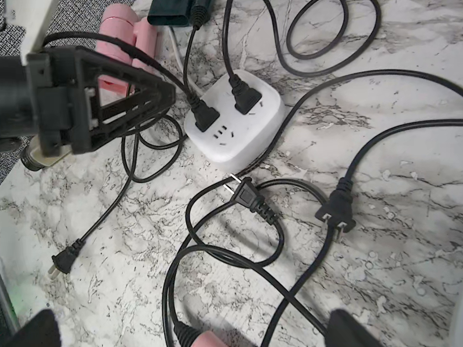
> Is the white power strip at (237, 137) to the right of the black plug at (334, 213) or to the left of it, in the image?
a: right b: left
b
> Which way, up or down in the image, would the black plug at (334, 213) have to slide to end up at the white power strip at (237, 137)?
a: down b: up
b
